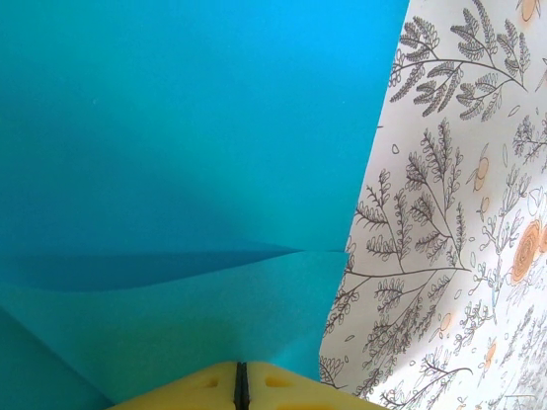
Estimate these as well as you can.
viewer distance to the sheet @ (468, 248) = 6.6 in
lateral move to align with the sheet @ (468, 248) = Right 4.0 in
